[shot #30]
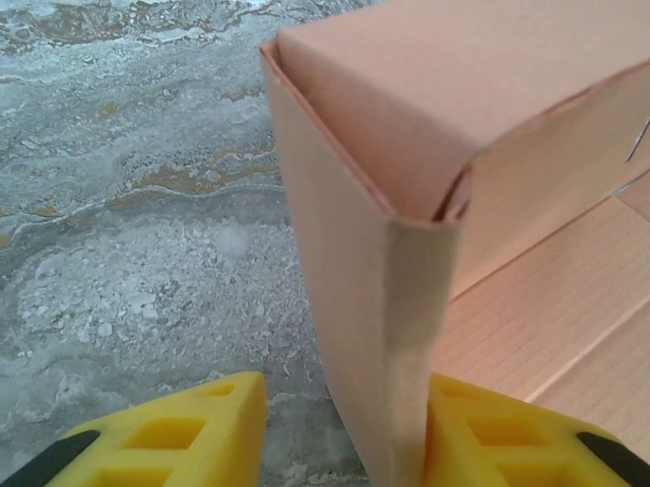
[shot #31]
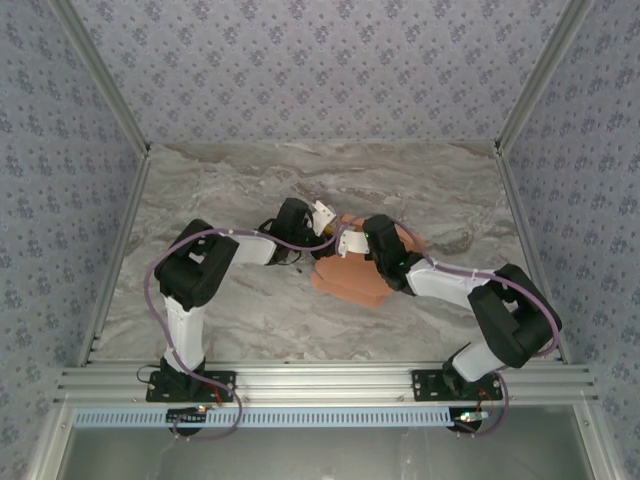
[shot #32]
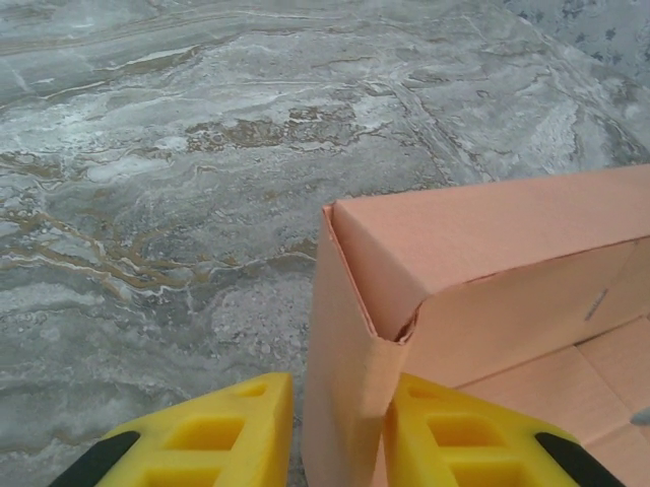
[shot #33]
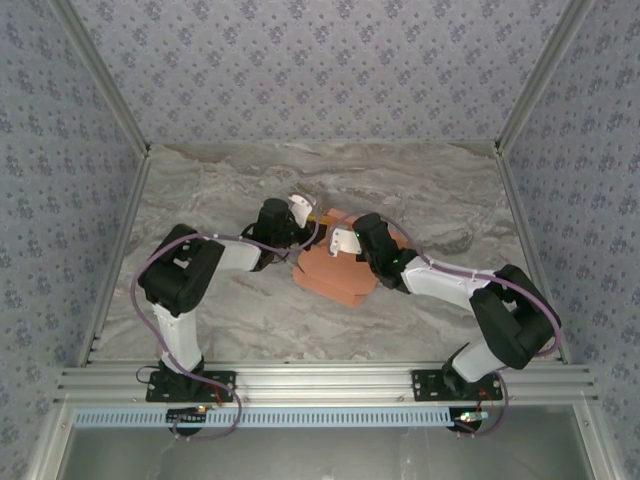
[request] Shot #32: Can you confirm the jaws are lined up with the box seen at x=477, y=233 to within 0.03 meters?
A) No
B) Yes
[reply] A)
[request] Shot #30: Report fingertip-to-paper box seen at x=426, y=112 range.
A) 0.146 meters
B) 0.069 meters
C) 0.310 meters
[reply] B)
